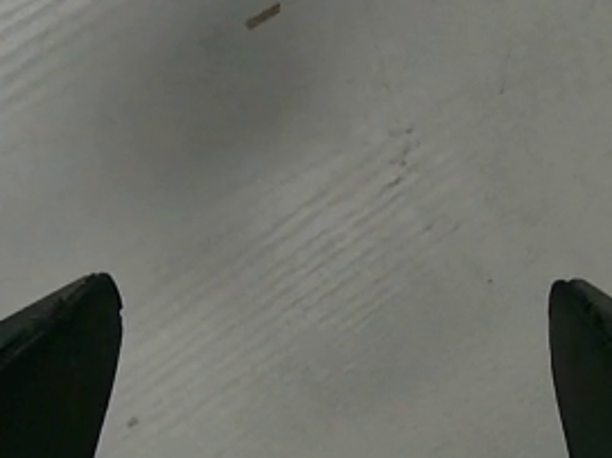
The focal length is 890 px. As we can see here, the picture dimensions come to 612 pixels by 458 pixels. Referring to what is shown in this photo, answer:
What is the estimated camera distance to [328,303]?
0.859 ft

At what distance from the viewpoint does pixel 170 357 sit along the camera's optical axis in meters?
0.260

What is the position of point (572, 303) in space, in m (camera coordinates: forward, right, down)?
(0.133, 0.041, 0.011)

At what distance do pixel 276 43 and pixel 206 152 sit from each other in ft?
0.115

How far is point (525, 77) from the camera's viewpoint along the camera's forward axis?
250mm

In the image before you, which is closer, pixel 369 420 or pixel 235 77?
pixel 235 77

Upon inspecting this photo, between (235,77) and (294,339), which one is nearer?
(235,77)

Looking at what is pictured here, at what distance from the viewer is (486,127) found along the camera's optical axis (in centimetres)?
25.3

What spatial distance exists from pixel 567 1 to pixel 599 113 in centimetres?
3.5

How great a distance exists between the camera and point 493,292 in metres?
0.268

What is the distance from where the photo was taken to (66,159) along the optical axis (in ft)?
0.786

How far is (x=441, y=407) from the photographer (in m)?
0.277

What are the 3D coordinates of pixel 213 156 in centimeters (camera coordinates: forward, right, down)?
(24.5, -2.5, -2.0)

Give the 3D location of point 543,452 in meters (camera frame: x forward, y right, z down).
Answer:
(0.287, 0.077, 0.073)

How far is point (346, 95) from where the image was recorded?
0.245 m

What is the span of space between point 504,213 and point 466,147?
2.4 cm

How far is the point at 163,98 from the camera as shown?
0.782 feet

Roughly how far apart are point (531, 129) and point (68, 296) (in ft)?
0.532

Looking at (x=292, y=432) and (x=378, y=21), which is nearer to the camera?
(x=378, y=21)
